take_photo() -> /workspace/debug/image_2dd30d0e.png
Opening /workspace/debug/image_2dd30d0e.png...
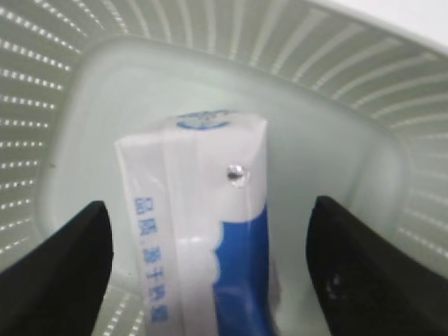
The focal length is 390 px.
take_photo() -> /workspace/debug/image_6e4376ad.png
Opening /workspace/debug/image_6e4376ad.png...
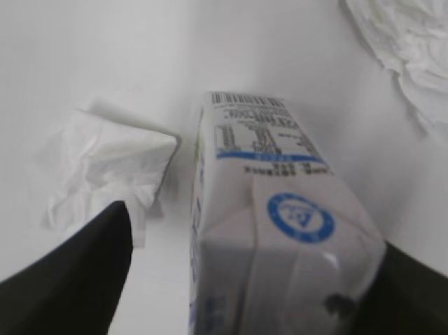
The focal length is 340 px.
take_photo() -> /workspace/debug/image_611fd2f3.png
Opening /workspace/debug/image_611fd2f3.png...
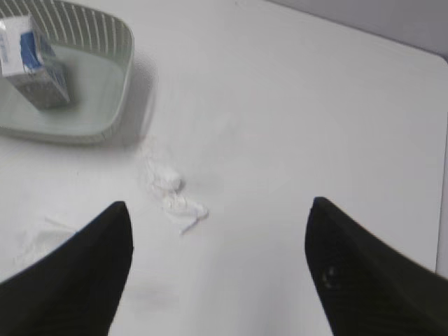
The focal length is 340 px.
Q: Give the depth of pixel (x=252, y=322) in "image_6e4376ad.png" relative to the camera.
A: 7.3 cm.
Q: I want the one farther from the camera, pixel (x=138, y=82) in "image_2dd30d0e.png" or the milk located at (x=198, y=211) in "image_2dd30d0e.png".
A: Pixel (x=138, y=82) in "image_2dd30d0e.png".
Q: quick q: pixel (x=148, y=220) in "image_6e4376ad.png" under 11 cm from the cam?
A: Nope.
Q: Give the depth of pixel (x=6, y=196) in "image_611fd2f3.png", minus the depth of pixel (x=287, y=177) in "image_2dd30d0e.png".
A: 21.0 cm.
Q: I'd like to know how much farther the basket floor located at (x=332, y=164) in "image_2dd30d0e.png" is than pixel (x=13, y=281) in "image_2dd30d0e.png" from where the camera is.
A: 11.3 cm.
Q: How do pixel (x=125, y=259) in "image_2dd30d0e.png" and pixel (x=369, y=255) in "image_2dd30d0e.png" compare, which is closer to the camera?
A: Pixel (x=369, y=255) in "image_2dd30d0e.png".
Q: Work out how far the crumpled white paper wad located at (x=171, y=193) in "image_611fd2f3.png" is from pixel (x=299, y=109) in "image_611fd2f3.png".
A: 21.6 cm.
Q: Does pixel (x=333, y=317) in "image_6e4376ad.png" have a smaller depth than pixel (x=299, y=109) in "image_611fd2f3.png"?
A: Yep.
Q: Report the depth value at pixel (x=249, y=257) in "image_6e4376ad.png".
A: 6.6 cm.
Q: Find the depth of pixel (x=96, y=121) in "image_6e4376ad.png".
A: 15.1 cm.
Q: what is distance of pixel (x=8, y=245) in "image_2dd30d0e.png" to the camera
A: 17.5 cm.
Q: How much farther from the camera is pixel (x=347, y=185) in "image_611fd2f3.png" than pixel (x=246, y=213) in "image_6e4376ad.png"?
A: 41.0 cm.
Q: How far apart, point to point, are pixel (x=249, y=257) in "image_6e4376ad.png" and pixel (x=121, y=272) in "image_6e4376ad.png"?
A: 6.1 cm.
